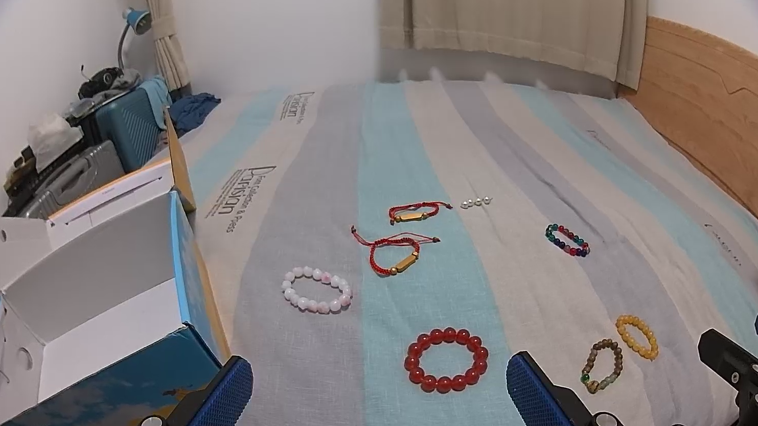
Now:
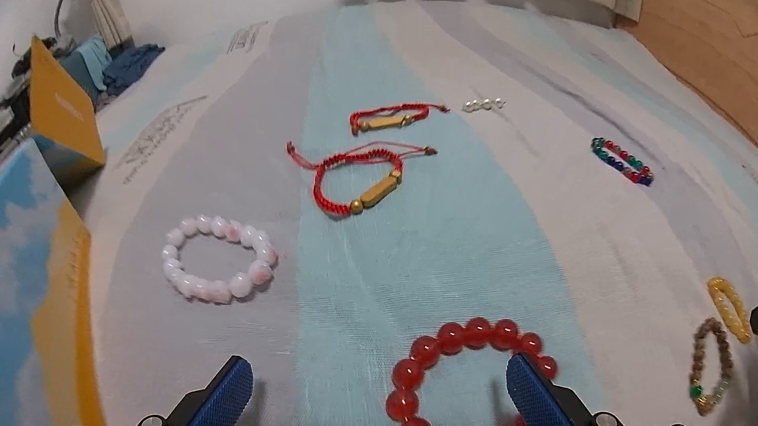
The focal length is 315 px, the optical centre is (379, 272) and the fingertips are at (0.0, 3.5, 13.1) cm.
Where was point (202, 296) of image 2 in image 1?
[313, 309]
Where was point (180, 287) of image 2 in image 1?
[297, 304]
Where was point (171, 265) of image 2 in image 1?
[290, 292]
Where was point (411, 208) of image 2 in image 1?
[422, 274]
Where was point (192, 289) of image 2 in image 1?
[307, 305]
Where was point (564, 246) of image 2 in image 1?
[502, 296]
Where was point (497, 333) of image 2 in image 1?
[458, 335]
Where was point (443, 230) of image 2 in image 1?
[437, 286]
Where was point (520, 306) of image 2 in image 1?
[472, 324]
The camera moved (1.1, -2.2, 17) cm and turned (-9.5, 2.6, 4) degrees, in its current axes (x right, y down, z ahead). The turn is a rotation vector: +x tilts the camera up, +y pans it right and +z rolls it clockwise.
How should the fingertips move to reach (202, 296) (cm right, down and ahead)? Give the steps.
Match in image 1: (313, 309)
Lens distortion: too large to triangulate
Estimated depth ≈ 14.9 cm
Right of the camera ≈ -9.5 cm
Down from the camera ≈ 1.3 cm
Offset = (right, down, depth) - fingertips = (-9.5, 1.3, 14.9) - (0.0, 3.5, 13.1) = (-9.5, -2.2, 1.8) cm
If I closed now, would that point be between the fingertips? no
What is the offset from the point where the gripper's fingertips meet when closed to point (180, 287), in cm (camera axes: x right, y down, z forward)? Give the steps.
Match in image 1: (297, 304)
Lens distortion: too large to triangulate
Estimated depth ≈ 15.2 cm
Right of the camera ≈ -11.3 cm
Down from the camera ≈ 0.8 cm
Offset = (right, down, depth) - fingertips = (-11.3, 0.8, 15.2) - (0.0, 3.5, 13.1) = (-11.3, -2.7, 2.1) cm
If I closed now, would that point be between the fingertips? no
